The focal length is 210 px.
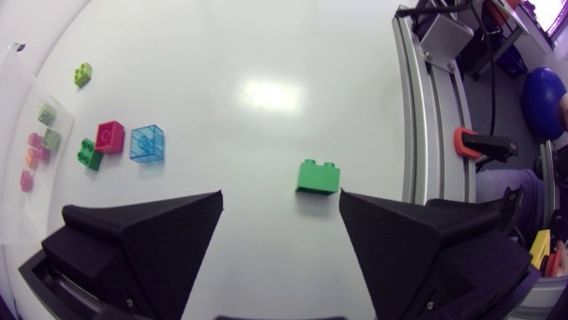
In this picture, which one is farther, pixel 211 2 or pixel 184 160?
pixel 211 2

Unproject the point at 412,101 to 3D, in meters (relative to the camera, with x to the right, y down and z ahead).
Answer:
(0.143, -0.062, 0.198)

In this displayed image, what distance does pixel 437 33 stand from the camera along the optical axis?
6.32 inches

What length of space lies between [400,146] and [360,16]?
0.208m

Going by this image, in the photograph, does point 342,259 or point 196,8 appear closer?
point 342,259

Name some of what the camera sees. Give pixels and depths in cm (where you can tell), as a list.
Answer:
- dark green brick [89, 152]
- blue brick [146, 142]: 17.7 cm
- pink brick [109, 137]: 17.8 cm

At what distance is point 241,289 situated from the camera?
16.5cm

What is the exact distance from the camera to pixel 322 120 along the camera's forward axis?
0.207m

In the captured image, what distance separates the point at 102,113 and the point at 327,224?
31.0 cm

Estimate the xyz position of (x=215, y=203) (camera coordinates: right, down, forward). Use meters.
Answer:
(-0.034, 0.022, 0.100)

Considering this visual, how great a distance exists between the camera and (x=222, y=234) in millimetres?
178

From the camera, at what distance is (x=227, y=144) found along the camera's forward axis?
0.199m

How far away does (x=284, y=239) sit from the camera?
0.179m

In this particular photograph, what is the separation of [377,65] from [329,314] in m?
0.283

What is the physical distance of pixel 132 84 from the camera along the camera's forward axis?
21.7 centimetres

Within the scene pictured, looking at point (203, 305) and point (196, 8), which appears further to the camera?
point (196, 8)

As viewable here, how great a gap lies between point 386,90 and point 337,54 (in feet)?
0.242

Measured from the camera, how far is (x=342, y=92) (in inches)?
8.49
